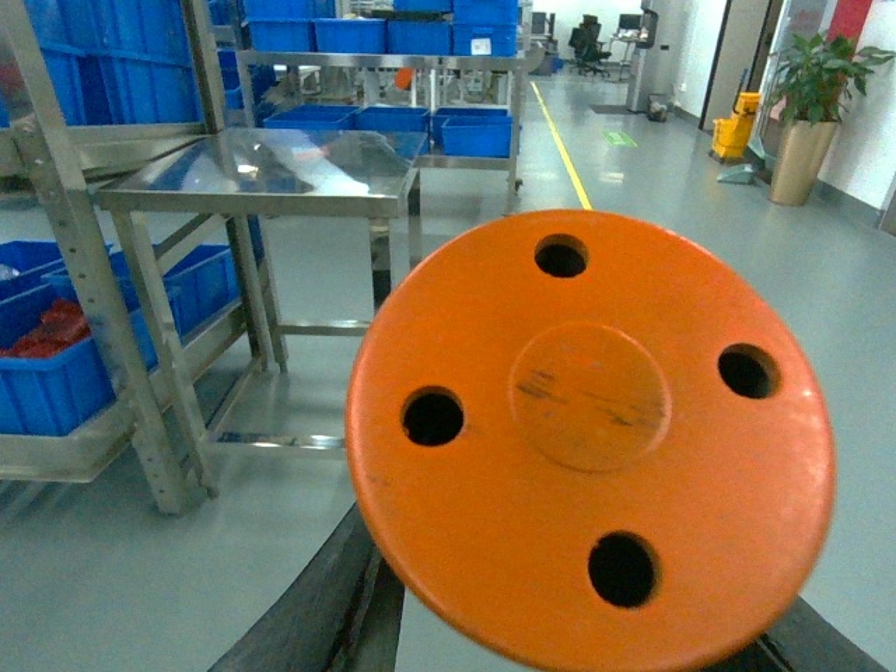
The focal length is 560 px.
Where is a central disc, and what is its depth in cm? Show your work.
Location: (590, 392)
Edges: (513, 404), (666, 389)
Span in the image = √((666 − 513)² + (404 − 389)²) = 154 px
True span ≈ 2.2 cm
Distance = focal length × true span ÷ span in the image = 560 × 2.2 ÷ 154 = 8.0 cm
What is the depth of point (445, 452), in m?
0.077
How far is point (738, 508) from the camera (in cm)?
7.3
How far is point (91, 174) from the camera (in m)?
1.038
